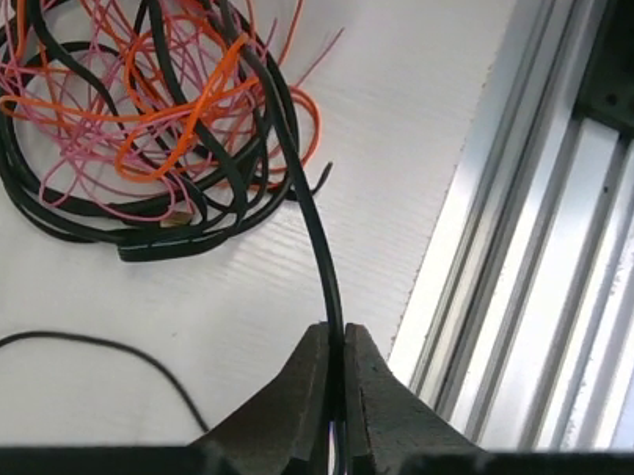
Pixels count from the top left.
Q: how far away is the aluminium rail near x=529, y=275 from the camera in this shot
A: 32.1 centimeters
Q: Straight-line distance, the aluminium rail near x=529, y=275 to the surface at x=501, y=50?
A: 12.2 centimeters
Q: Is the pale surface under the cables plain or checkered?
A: Plain
Q: Quick one: depth of the surface at x=324, y=76?
A: 31.8 centimeters
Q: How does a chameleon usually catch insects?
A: It shoots out its long, sticky tongue to grab them.
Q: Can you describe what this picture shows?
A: A dark two-fingered gripper holds a black cable over a pale surface, near a tangled bundle of black, orange and pink wires and some silvery rails.
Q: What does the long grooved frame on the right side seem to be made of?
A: Silvery metal, probably aluminium
